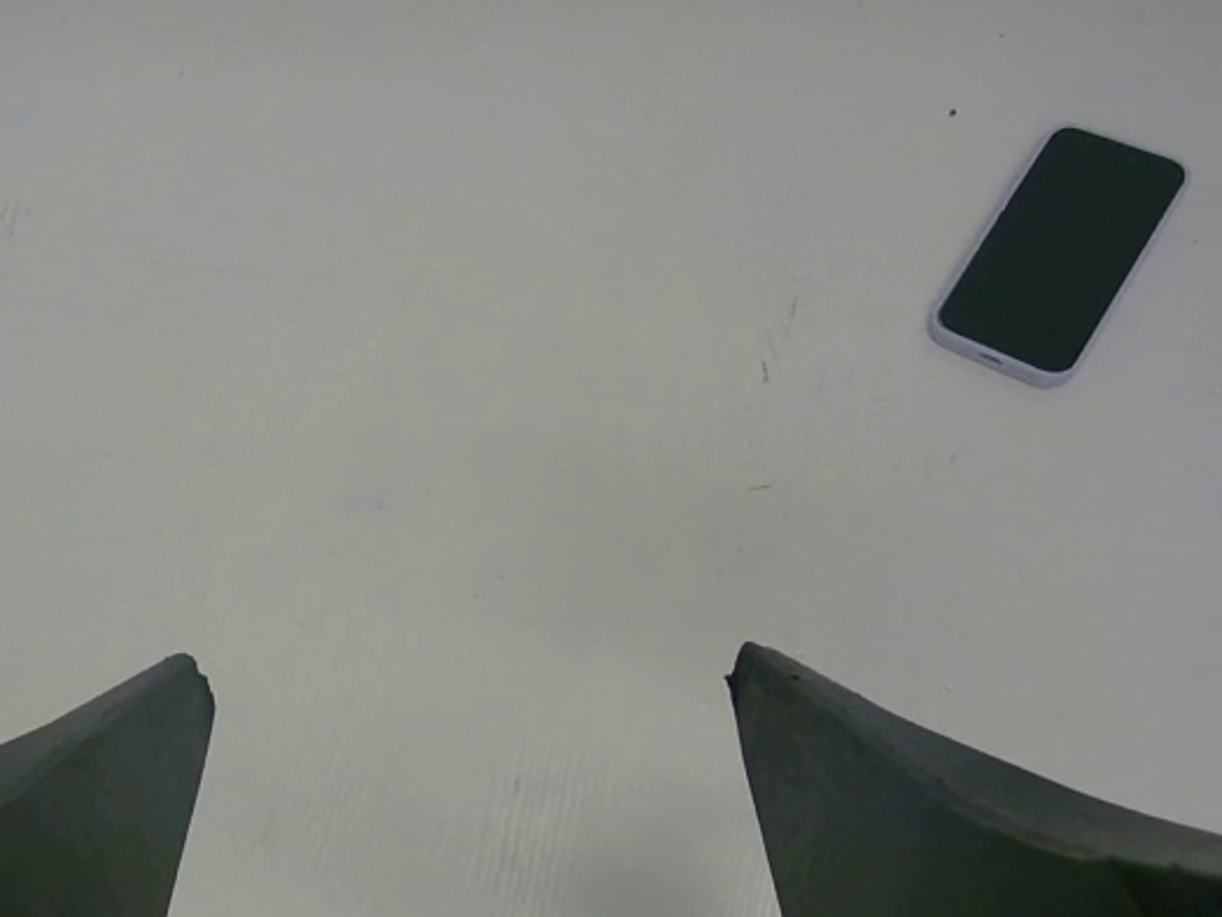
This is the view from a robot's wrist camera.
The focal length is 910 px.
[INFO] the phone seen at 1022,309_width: 0.07 m
